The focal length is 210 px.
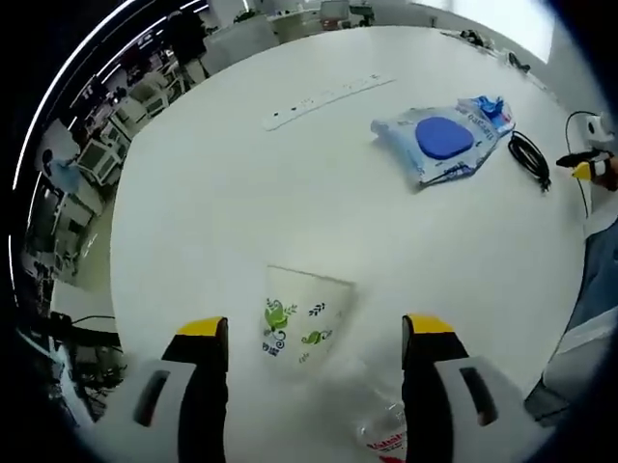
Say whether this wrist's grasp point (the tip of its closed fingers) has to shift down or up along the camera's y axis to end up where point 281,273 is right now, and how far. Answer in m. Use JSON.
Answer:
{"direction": "up", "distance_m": 0.020}

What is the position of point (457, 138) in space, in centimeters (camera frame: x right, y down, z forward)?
(20.6, -13.1, 22.1)

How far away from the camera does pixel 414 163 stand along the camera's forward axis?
212 mm

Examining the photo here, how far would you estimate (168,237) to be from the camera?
10.00 inches

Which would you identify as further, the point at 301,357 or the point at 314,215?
the point at 314,215

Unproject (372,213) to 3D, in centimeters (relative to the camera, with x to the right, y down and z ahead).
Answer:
(6.1, -1.6, 21.2)

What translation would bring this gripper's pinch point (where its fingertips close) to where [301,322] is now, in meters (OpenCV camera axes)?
(-0.006, 0.012, 0.001)

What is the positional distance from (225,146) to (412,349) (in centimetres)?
36.8

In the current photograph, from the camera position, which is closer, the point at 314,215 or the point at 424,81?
the point at 314,215

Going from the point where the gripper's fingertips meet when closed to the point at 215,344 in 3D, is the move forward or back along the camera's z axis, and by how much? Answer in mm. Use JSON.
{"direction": "back", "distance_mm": 52}

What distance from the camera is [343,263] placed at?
196 mm

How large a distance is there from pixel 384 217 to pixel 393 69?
0.406 m

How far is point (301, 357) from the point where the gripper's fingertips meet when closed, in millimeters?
39

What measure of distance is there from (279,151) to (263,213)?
0.100 meters

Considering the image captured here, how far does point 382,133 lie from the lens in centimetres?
22.3

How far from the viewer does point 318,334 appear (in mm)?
126

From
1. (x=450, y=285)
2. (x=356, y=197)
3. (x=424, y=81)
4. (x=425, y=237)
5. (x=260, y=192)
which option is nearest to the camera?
(x=450, y=285)

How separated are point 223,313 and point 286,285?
11.7cm

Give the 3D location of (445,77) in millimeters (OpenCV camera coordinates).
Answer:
(322, -375, 318)

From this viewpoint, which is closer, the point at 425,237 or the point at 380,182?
the point at 425,237

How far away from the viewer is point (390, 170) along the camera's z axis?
0.230 meters

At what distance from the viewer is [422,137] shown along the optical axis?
0.227m

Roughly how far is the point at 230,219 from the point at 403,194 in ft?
0.692

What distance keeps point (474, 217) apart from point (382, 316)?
15.8 centimetres

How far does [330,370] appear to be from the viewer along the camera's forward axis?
156 mm

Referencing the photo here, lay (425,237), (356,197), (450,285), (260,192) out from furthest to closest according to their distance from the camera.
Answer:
(260,192)
(356,197)
(425,237)
(450,285)

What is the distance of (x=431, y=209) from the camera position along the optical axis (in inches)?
7.90
